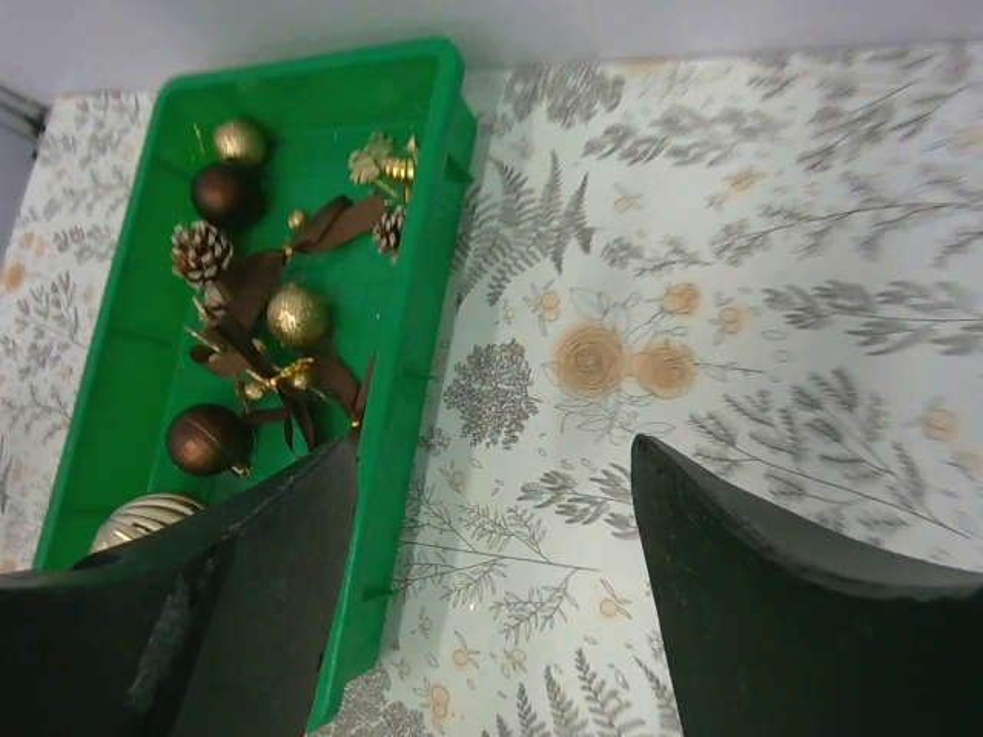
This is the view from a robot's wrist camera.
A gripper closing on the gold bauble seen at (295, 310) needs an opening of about 0.036 m.
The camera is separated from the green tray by 0.407 m.
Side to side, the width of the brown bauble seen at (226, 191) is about 0.048 m.
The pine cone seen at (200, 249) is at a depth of 0.413 m.
